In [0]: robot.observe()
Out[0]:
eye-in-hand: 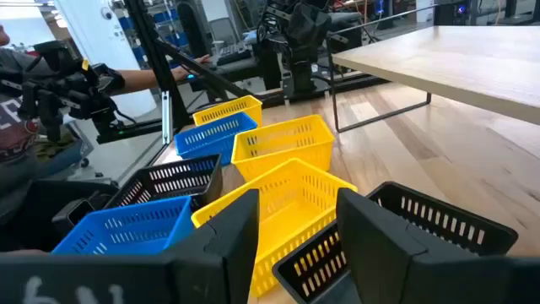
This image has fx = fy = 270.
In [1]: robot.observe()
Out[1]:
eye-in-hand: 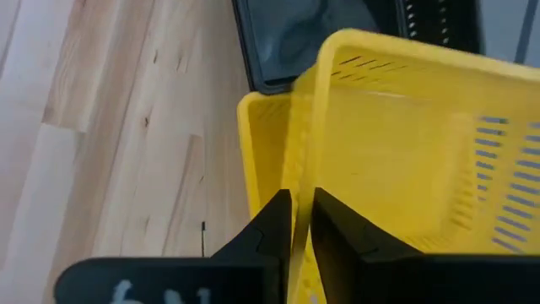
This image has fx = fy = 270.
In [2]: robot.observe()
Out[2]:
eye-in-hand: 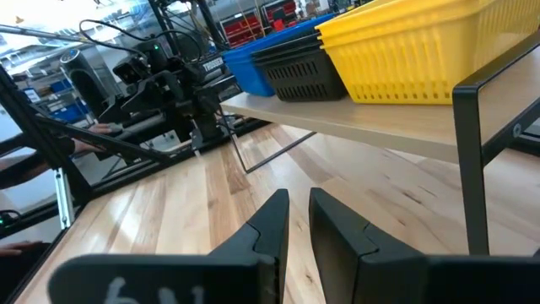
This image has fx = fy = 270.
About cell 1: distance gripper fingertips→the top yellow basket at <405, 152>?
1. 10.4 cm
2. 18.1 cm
1.
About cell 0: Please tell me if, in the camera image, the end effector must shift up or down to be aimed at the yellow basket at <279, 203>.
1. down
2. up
1.
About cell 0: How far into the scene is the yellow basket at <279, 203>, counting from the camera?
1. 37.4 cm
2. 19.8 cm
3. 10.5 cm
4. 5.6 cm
1.
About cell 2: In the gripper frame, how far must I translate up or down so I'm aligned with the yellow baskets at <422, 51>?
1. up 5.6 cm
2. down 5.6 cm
1.
